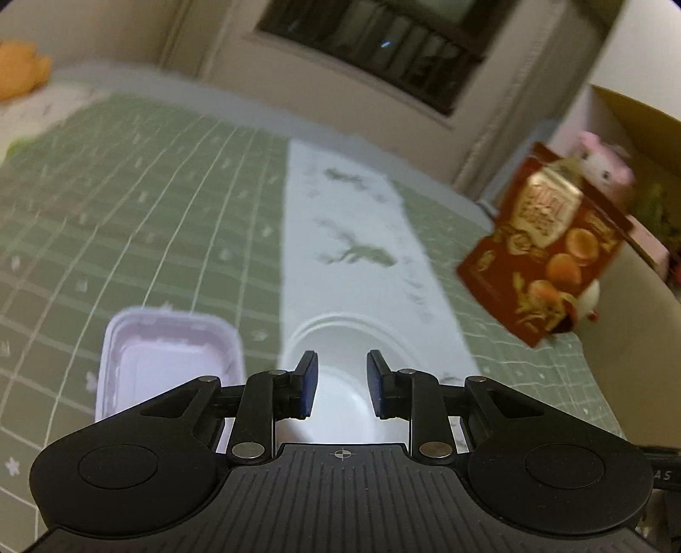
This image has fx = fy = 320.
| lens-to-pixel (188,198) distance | 17 in |
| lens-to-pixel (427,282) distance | 23 in |
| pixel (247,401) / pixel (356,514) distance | 2 in |
